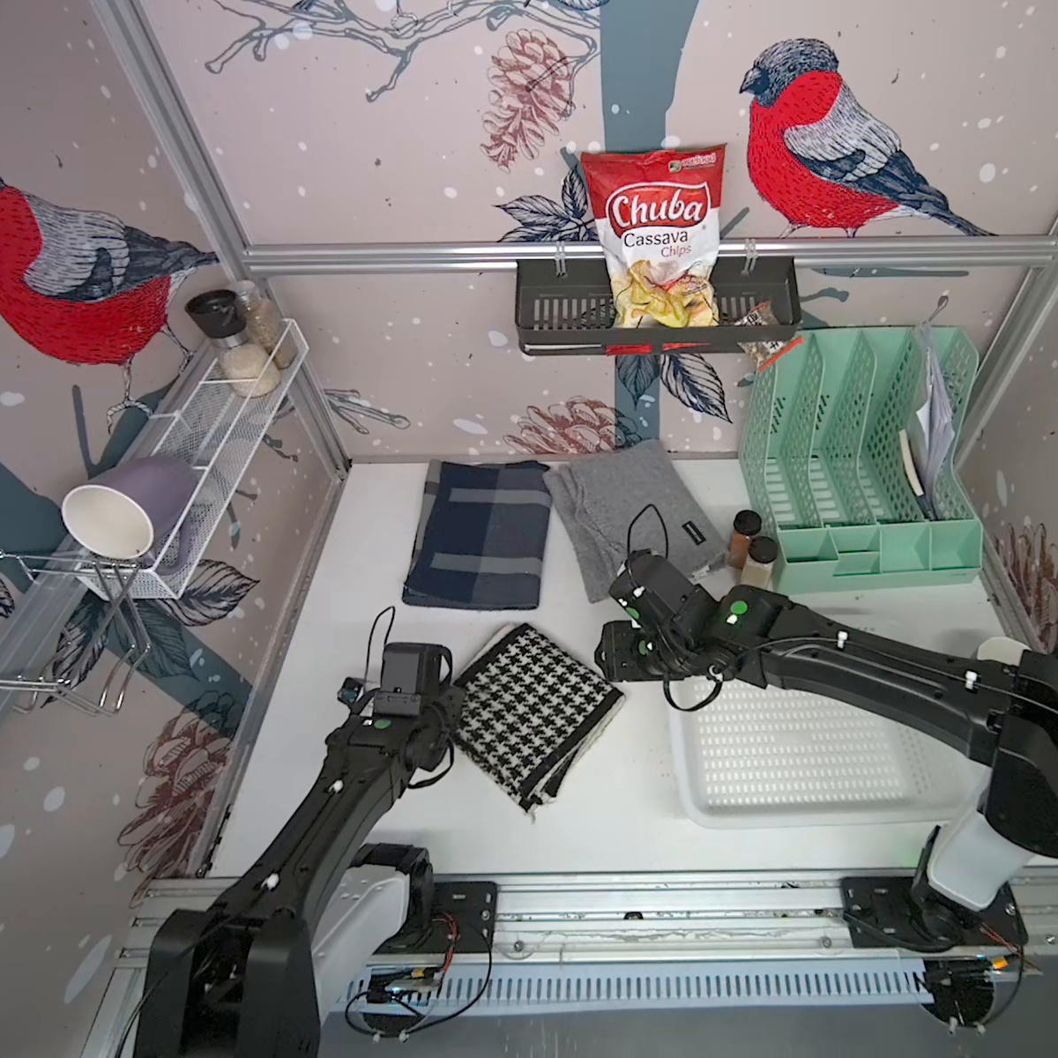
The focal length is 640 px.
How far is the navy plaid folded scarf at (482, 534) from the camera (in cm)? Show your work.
Actual size: about 22.8 cm
Endpoints: (417, 528), (547, 540)
Apparent size = sqrt((547 - 417)^2 + (540 - 528)^2) = 131 px
Depth = focal length * actual size / apparent size = 640 * 22.8 / 131 = 111.4 cm
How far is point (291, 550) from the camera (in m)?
1.15
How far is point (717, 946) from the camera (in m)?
0.74
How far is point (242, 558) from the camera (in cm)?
98.6
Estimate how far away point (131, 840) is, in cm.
75.0
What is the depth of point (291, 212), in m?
0.91
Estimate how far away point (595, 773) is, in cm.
85.6
